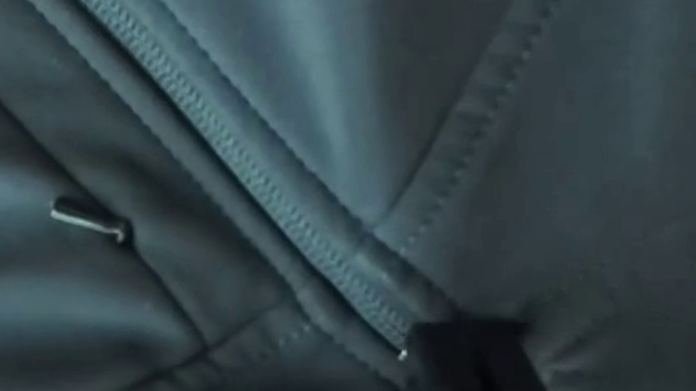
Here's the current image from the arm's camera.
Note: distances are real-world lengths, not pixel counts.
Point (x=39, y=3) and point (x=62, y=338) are 6 centimetres apart.
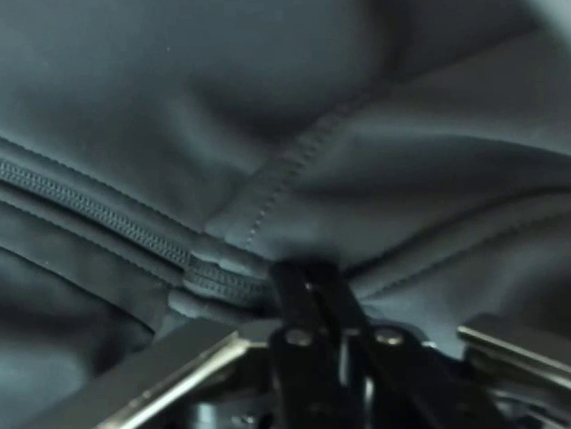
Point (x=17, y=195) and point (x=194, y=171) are 5 centimetres apart.
